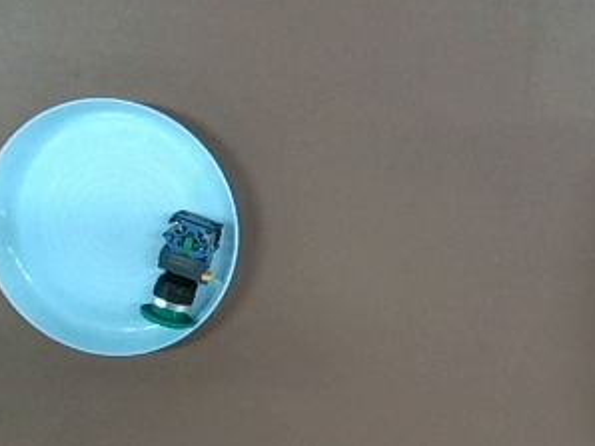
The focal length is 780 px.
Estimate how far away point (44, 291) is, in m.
0.57
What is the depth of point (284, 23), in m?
0.53
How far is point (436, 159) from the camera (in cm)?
54.3
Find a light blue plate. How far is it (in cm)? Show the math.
Position in the image: (82, 193)
Opposite edges: (16, 133), (202, 320)
Size in the image = √((202 - 16)² + (320 - 133)²) = 264 px
Real size ≈ 18.5 cm
Distance = focal length · real size / size in the image = 780 · 18.5 / 264 = 54.7 cm
